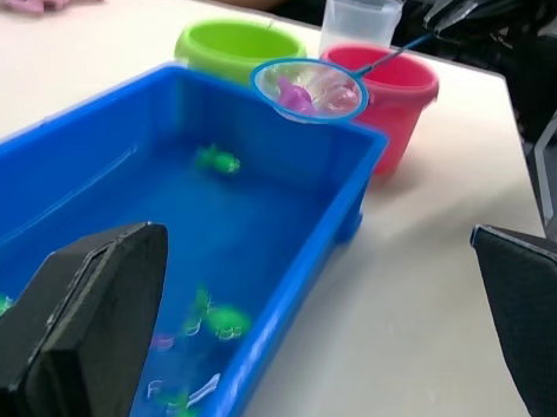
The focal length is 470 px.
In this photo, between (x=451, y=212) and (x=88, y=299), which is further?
(x=451, y=212)

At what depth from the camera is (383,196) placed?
44.0 centimetres

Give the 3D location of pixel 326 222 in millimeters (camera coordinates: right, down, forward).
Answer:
(29, 9, 280)

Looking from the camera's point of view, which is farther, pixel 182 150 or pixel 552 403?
pixel 182 150

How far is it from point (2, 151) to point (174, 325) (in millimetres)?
146

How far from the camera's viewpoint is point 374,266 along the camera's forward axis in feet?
1.18

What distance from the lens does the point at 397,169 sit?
486 millimetres

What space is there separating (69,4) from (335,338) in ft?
2.42

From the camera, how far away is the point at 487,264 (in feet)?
0.31

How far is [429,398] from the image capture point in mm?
272

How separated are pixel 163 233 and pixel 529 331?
2.89 inches

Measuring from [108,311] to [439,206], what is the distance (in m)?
0.42

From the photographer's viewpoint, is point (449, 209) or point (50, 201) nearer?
point (50, 201)

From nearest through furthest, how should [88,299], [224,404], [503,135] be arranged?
[88,299], [224,404], [503,135]

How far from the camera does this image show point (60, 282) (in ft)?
0.22

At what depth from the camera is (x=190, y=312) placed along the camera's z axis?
0.28m

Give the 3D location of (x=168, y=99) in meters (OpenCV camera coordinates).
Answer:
(-0.096, -0.095, 0.414)

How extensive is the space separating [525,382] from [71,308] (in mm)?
74

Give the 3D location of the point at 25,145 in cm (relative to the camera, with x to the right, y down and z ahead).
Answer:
(-15.7, -3.9, 29.7)

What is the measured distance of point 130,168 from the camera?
392 mm

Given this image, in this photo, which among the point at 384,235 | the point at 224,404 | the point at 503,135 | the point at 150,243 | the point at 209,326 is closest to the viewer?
the point at 150,243

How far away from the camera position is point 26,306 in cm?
6.3
